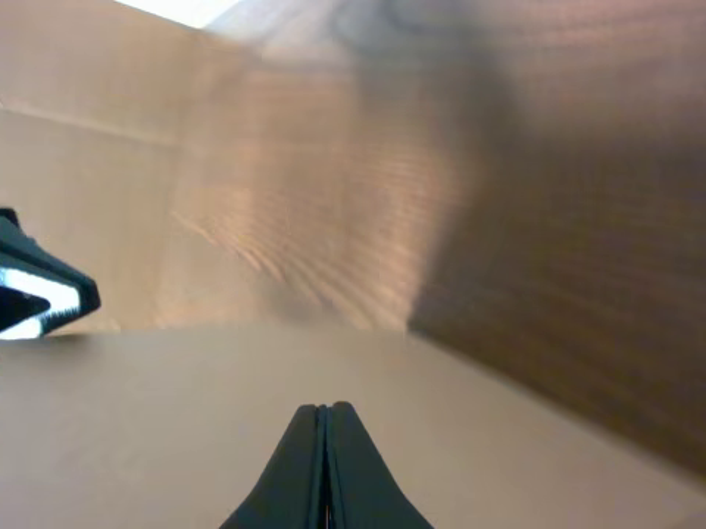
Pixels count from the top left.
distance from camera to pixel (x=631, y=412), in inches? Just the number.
8.2
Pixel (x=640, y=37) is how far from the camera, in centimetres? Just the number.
21.5
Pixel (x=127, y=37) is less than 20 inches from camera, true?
nope
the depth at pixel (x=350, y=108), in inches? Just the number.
15.8
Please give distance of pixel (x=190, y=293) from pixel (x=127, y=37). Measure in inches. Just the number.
18.3
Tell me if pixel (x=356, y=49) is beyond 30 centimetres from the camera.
yep
